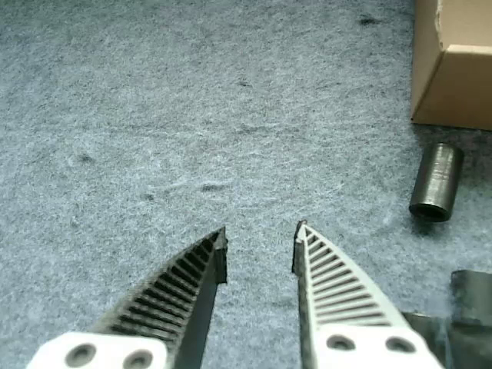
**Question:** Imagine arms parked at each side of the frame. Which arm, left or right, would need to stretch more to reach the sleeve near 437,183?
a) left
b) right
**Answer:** a

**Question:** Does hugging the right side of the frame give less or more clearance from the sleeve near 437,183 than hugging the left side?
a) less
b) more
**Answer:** a

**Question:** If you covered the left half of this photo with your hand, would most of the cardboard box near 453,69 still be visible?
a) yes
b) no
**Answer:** a

